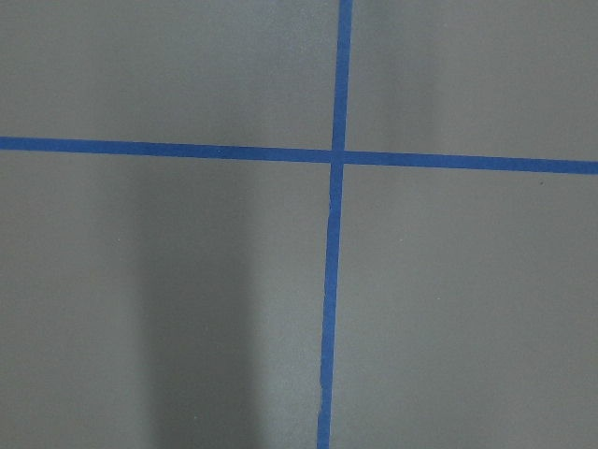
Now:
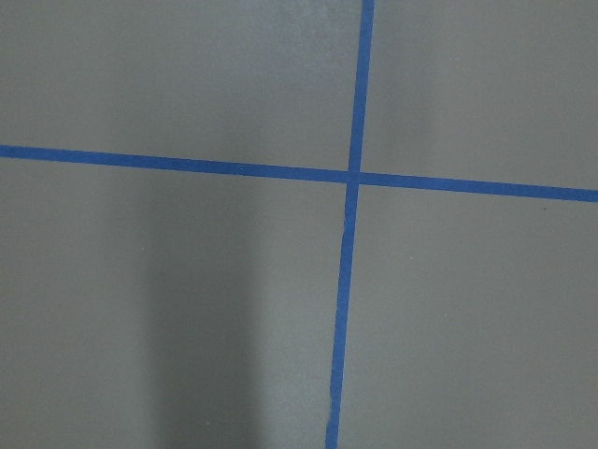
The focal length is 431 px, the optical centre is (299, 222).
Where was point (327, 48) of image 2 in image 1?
[305, 19]
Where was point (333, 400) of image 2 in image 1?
[323, 391]
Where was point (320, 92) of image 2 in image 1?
[299, 66]
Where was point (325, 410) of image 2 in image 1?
[316, 400]
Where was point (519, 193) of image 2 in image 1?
[515, 167]
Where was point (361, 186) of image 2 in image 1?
[345, 166]
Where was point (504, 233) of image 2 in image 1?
[499, 210]
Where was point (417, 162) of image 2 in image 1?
[404, 138]
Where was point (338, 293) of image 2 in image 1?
[326, 279]
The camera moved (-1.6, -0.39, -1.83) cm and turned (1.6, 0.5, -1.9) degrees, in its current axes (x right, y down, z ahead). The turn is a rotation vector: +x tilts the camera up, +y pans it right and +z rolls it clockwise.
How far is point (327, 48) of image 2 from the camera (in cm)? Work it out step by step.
In image 1: (305, 19)
Lens distortion: small
Corrected for the turn = (305, 19) rotated by (-1.6, -0.5, 1.9) degrees = (308, 34)
Shift in x = 308 - 327 = -19 px
Pixels from centre = 308 - 299 = 9 px
Depth = (focal length × move right - pixels from centre × move ahead) / shift = (431 × (-1.6) - 9 × (-1.83)) / (-19) = (-689.6 - (-16.47)) / (-19) = -673.13 / (-19) = 35.4 cm
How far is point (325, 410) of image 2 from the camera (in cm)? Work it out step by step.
In image 1: (316, 400)
Lens distortion: small
Corrected for the turn = (316, 400) rotated by (-1.6, -0.5, 1.9) degrees = (306, 415)
Shift in x = 306 - 325 = -19 px
Pixels from centre = 306 - 299 = 7 px
Depth = (focal length × move right - pixels from centre × move ahead) / shift = (431 × (-1.6) - 7 × (-1.83)) / (-19) = (-689.6 - (-12.81)) / (-19) = -676.79 / (-19) = 35.6 cm
